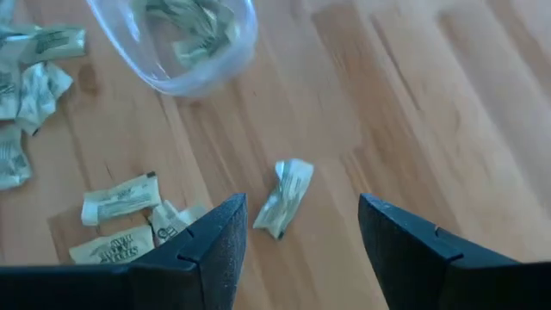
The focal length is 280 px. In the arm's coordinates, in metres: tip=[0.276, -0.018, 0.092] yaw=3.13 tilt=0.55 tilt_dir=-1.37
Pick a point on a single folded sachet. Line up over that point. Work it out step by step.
Single folded sachet: pixel (284, 196)
Where the gripper would land: (311, 204)
Error right in the picture ≈ -0.020 m
Error up in the picture ≈ 0.006 m
Picture right, in the arm's axes = (cos(yaw), sin(yaw)) = (cos(3.13), sin(3.13)) = (-1.000, 0.012)
Picture up, in the arm's axes = (-sin(yaw), cos(yaw)) = (-0.012, -1.000)
Move = error right × picture right + error up × picture up = -0.020 × (-1.000, 0.012) + 0.006 × (-0.012, -1.000) = (0.020, -0.006) m
Goal = tip + move = (0.276, -0.018) + (0.020, -0.006) = (0.296, -0.024) m
Distance to move = √(0.020² + (-0.006)²) = 0.021 m
Lined up before the move (within 0.02 m)? 0.021 ≥ 0.02, so no
